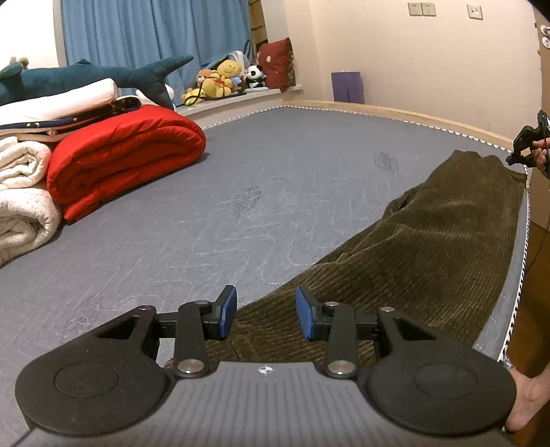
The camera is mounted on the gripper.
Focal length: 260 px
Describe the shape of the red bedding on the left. A thick, rounded, folded bundle
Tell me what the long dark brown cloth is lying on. The dark brown cloth is lying on the grey mattress-like surface.
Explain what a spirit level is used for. A spirit level is used to check whether a surface is perfectly horizontal or vertical.
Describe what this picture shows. A black gripper faces a wide grey bed-like surface with a crumpled dark brown cloth across it, piled bedding on the left, and plush toys by a blue curtain.
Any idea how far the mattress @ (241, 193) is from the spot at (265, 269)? 284 mm
